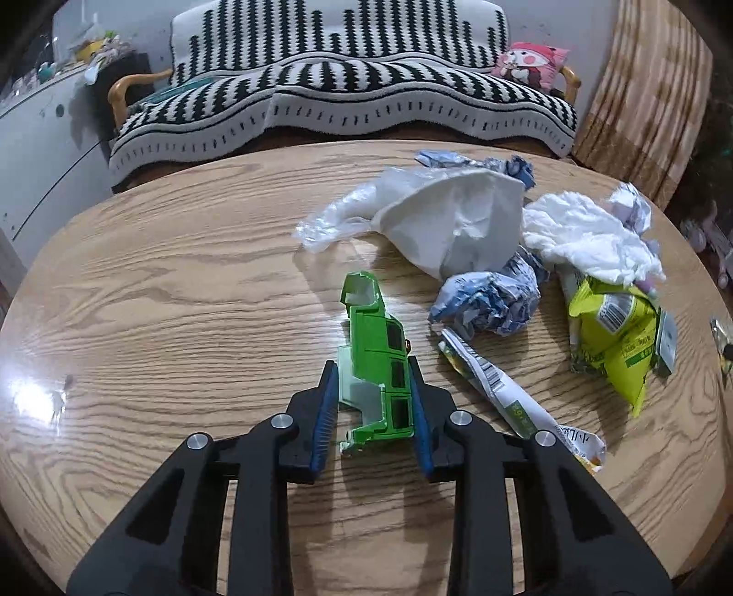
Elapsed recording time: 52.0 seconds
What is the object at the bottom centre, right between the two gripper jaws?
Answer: A green toy vehicle shell
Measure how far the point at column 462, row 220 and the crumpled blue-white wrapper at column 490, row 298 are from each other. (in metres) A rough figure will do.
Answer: 0.04
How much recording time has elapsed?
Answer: 52.0 seconds
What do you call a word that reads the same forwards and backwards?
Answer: A palindrome
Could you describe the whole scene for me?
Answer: A black two-jawed gripper reaches over a round-edged wooden table toward a green plastic piece. Crumpled paper, plastic and empty wrappers are piled on the right side of the table. Behind it is a seat draped with a black and white patterned cover, with curtains to the right and a white cabinet to the left.
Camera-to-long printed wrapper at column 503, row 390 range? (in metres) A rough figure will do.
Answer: 0.12
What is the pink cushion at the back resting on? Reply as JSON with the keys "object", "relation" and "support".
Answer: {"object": "pink cushion", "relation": "on", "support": "sofa"}
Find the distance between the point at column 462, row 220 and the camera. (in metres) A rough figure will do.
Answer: 0.13
